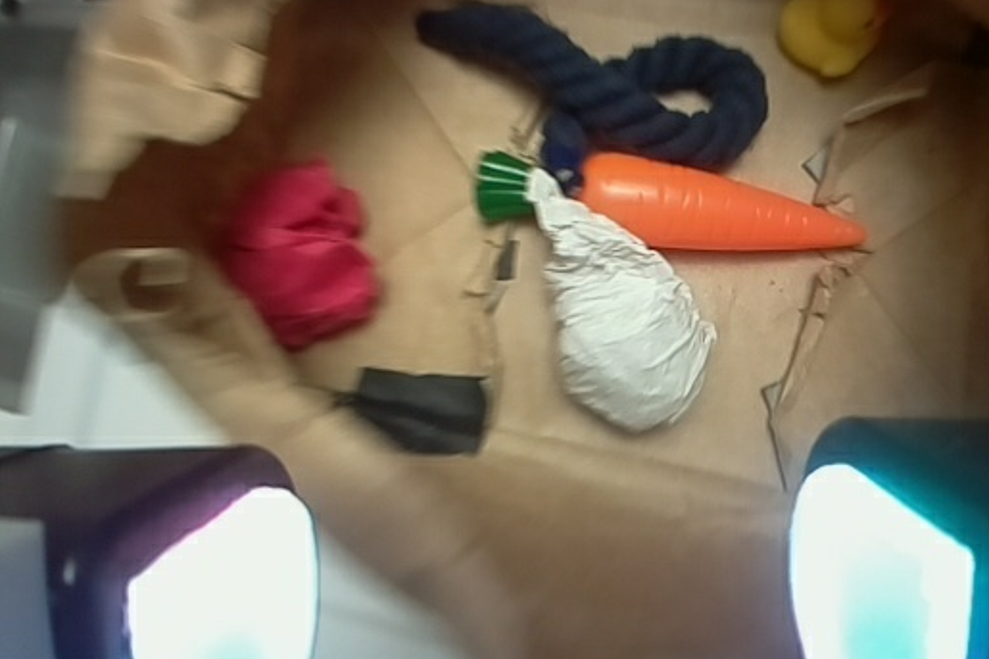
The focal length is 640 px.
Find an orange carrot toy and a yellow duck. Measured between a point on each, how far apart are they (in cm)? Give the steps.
Orange carrot toy: pixel (717, 208), depth: about 20.8 cm
Yellow duck: pixel (828, 24), depth: about 21.4 cm
Offset across the image: about 7.7 cm
Depth offset = 21.4 - 20.8 = 0.6 cm
Distance = sqrt(offset across the image^2 + depth offset^2) = sqrt(7.7^2 + 0.6^2) = 7.7 cm
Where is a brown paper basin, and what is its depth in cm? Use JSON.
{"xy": [168, 41], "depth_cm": 14.1}
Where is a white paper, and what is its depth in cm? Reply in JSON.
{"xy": [625, 317], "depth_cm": 17.8}
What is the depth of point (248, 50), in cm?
15.1
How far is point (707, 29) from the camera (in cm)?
23.1
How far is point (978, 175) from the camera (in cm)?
20.7
